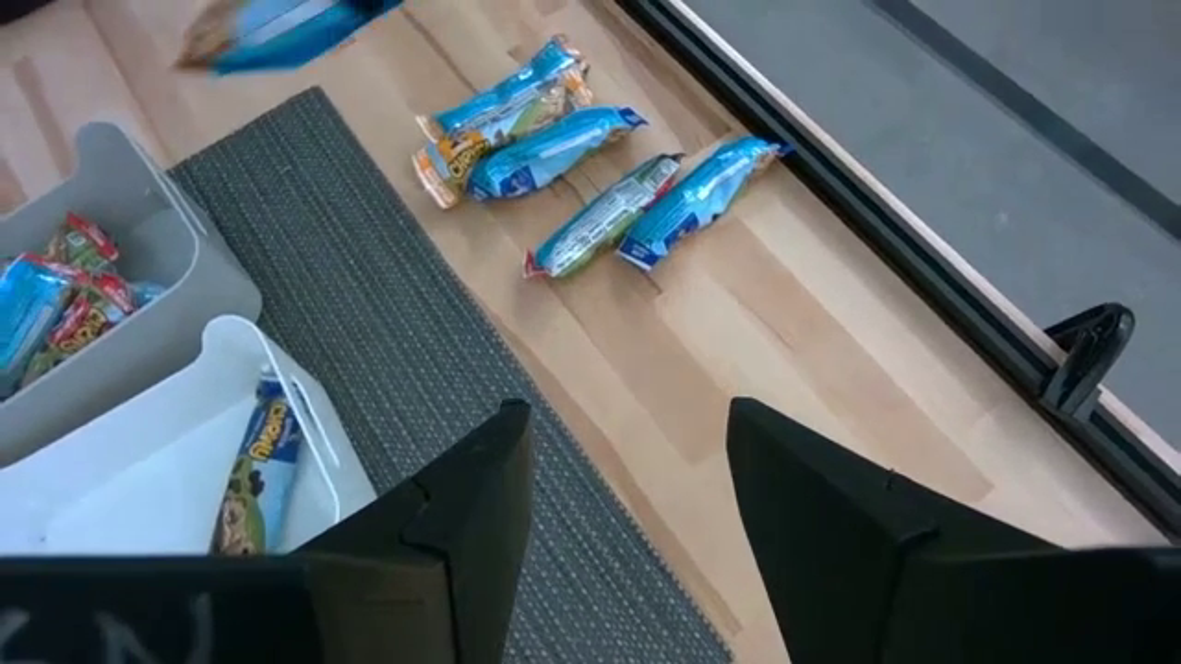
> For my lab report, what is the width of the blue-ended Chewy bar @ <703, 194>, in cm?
Roughly 3.2cm.
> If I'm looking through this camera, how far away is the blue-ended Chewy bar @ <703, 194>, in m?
Roughly 0.385m.
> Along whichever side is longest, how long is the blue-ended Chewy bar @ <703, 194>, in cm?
Roughly 12.3cm.
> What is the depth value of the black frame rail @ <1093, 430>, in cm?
Roughly 32.9cm.
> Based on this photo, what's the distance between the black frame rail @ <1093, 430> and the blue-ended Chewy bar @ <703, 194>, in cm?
Roughly 25.5cm.
